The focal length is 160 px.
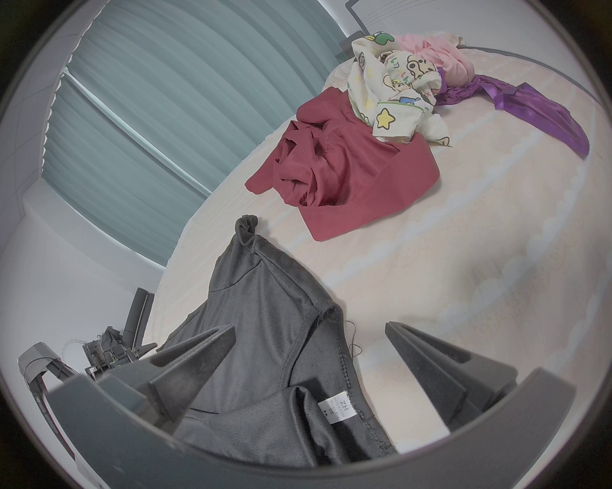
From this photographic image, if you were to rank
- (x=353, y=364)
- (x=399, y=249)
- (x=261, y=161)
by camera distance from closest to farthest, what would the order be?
(x=353, y=364) → (x=399, y=249) → (x=261, y=161)

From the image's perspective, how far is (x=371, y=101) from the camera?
18.1cm

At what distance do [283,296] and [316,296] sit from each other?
1.92 inches

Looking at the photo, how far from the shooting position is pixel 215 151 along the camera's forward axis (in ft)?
3.989

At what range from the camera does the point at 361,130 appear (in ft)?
0.563

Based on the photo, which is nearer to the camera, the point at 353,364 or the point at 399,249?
the point at 353,364

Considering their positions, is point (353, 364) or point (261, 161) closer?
point (353, 364)

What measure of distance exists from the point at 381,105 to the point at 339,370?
25.4 cm

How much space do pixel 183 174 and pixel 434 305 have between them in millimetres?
1852

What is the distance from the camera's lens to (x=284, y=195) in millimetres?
261

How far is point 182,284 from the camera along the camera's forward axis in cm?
48.2

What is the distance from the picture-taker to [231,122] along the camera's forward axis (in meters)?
1.087

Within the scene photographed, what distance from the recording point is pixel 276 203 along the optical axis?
1.043 feet

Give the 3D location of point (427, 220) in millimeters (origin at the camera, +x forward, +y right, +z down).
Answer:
(126, 109, -21)

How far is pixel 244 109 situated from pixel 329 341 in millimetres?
1558

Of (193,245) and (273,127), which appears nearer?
(193,245)

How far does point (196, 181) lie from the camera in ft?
4.455

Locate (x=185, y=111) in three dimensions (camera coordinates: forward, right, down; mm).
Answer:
(917, -974, -1081)

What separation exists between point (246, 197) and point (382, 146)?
0.405m

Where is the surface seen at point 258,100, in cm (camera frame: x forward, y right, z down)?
(101.4, -36.4, -113.1)

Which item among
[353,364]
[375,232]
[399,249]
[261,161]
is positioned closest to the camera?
[353,364]

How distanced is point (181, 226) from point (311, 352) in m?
2.152

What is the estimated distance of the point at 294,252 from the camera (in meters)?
0.211
